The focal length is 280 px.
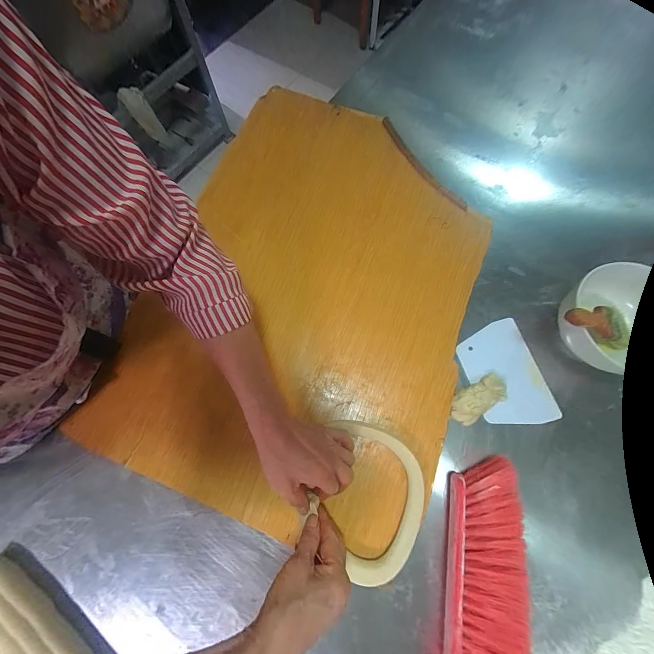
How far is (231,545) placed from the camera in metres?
0.360

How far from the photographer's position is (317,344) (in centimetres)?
43.4

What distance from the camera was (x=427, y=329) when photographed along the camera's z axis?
0.446m

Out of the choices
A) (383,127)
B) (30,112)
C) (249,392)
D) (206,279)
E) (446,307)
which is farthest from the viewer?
(383,127)

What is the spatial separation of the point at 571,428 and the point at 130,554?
61.4 cm

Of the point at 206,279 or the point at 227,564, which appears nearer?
the point at 206,279

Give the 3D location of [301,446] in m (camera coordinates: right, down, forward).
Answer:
(-0.028, 0.133, 0.314)

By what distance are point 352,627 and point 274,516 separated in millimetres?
151

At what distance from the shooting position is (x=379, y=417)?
40.0 cm

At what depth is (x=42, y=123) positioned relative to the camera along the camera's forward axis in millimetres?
165

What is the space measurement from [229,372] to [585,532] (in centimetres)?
48.8

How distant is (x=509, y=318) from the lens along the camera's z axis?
0.441 meters

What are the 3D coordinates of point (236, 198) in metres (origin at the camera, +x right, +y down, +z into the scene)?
(-0.169, -0.239, 0.524)

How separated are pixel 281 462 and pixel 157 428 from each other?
0.216 metres

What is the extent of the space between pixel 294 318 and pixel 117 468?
1.045 ft

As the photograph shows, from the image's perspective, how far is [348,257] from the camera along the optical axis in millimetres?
484

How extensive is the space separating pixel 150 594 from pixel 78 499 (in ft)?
0.510

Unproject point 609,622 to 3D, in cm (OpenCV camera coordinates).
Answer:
(33.3, 34.8, 33.3)

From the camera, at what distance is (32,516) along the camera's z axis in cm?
37.4

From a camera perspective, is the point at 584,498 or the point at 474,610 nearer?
the point at 474,610

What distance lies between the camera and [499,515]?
323 millimetres

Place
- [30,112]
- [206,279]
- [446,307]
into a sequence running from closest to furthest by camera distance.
[30,112], [206,279], [446,307]

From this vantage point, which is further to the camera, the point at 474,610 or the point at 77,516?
the point at 77,516
